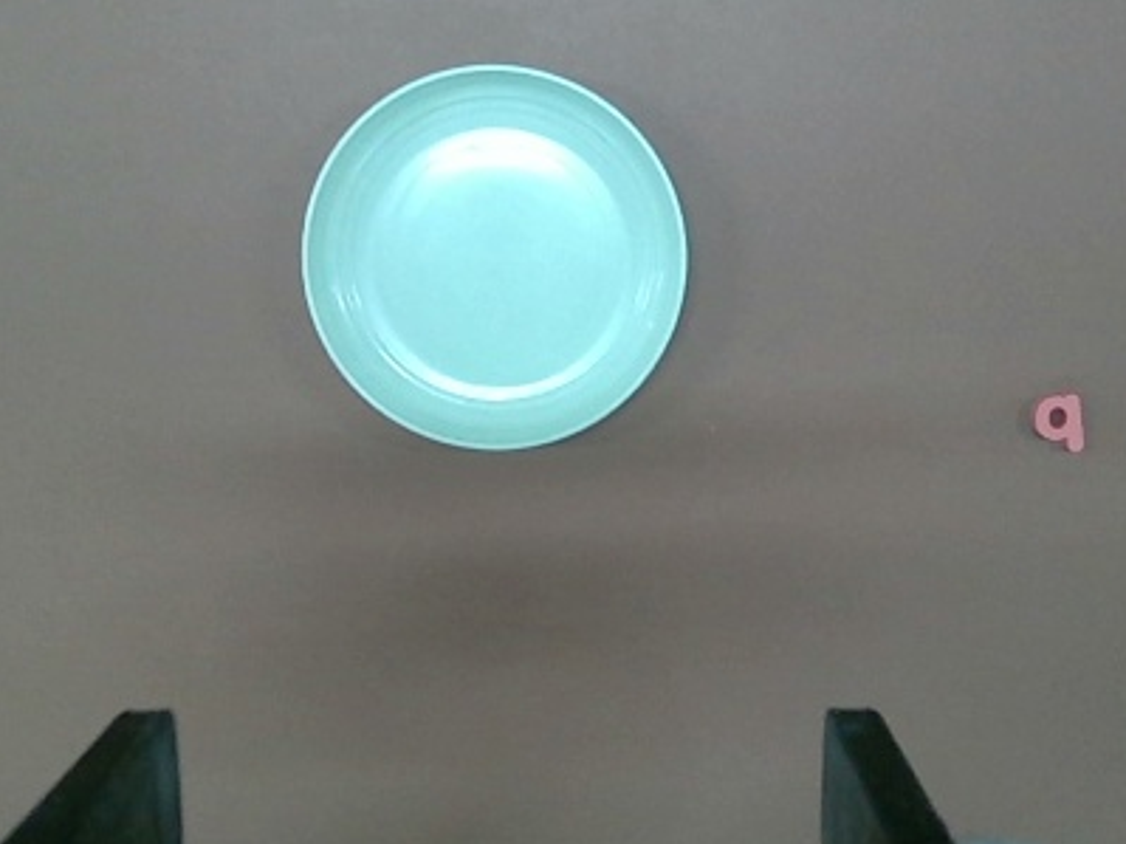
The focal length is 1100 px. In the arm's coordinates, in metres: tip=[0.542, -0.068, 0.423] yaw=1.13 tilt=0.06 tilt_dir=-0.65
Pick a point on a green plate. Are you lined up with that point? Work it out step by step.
Green plate: at (498, 258)
Spot straight below the gripper: (565, 316)
Offset right in the picture ≈ -0.036 m
Offset up in the picture ≈ 0.031 m
Picture right, in the arm's axes = (cos(yaw), sin(yaw)) = (cos(1.13), sin(1.13)) = (0.427, 0.904)
Picture up, in the arm's axes = (-sin(yaw), cos(yaw)) = (-0.904, 0.427)
Move = offset right × picture right + offset up × picture up = -0.036 × (0.427, 0.904) + 0.031 × (-0.904, 0.427) = (-0.043, -0.019) m
New position = tip + move = (0.542, -0.068) + (-0.043, -0.019) = (0.499, -0.087) m
Distance to move = √((-0.043)² + (-0.019)²) = 0.047 m
Lined up (within 0.02 m)? 0.047 ≥ 0.02, so no
